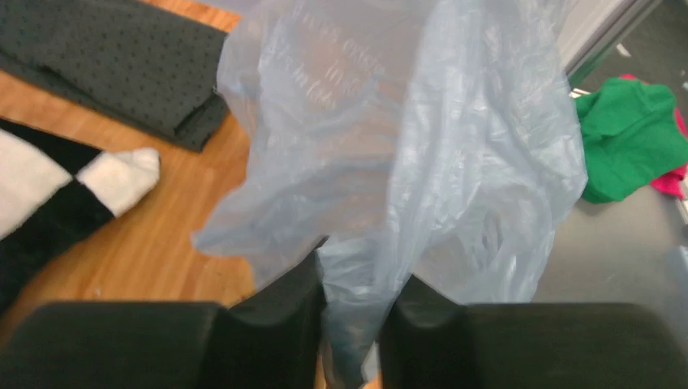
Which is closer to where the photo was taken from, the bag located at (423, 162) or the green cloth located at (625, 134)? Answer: The bag.
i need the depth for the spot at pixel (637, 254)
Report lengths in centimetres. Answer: 56.6 cm.
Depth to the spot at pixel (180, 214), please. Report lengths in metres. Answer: 0.421 m.
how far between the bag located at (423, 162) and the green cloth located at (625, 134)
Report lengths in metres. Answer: 0.752 m.
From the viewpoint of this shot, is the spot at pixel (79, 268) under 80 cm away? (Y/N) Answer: Y.
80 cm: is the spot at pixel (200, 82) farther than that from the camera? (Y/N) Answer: N.
